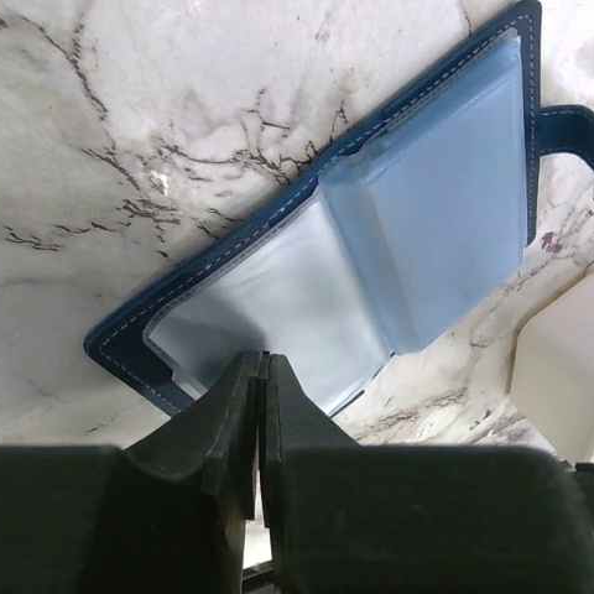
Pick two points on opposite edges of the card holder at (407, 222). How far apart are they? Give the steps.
True size ≈ 17.0 cm
Edges: (142, 393), (580, 106)
Size in the image = sqrt((580 - 142)^2 + (393 - 106)^2) = 524 px
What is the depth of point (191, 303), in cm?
13.3
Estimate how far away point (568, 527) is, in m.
0.031
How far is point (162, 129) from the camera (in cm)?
10.6
